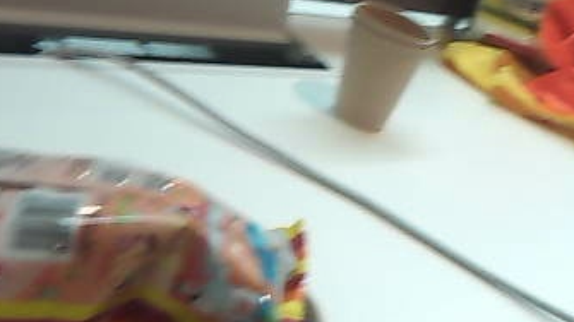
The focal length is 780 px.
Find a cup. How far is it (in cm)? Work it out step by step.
Position in the image: (388, 41)
Edges: (338, 117), (402, 14)
Size in pixels = sqrt((402 - 338)^2 + (117 - 14)^2) = 121 px
Real size ≈ 11.2 cm
Depth = focal length * real size / size in pixels = 780 * 11.2 / 121 = 72.2 cm
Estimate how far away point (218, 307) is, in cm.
31.5
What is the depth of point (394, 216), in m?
0.606
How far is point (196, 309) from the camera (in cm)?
31.9
